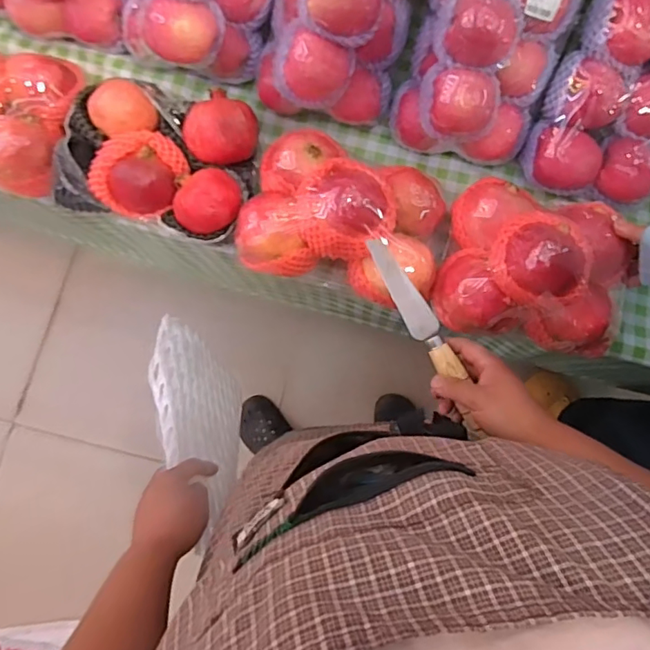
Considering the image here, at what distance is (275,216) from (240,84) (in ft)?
0.822

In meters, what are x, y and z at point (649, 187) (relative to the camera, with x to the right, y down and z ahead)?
(0.427, -0.181, 0.634)

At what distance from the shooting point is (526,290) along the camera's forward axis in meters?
0.566

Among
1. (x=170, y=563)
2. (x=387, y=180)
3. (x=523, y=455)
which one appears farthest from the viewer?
(x=387, y=180)

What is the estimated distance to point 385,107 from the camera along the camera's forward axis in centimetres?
67.3

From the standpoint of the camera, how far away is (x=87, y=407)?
60.82 inches

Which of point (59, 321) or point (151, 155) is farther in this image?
point (59, 321)

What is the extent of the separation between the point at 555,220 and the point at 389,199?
192 mm

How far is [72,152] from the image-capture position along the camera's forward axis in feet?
2.199

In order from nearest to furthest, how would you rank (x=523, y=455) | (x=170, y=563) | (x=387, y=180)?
(x=523, y=455) → (x=170, y=563) → (x=387, y=180)

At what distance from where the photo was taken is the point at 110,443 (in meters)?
1.577

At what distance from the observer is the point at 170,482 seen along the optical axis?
59.3 centimetres

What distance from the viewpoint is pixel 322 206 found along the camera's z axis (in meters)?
0.583

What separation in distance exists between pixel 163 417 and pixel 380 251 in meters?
0.322

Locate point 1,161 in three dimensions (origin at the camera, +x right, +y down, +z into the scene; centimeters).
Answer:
(-40.5, -21.0, 67.1)

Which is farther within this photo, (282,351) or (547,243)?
(282,351)

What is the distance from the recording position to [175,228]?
26.64 inches

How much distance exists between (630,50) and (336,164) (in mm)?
375

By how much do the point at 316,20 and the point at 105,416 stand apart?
4.359 feet

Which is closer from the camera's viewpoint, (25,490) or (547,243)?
(547,243)

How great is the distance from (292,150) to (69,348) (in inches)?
44.08

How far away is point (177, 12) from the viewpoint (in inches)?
22.38

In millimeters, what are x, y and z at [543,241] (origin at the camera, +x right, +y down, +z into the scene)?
(241, -93, 548)
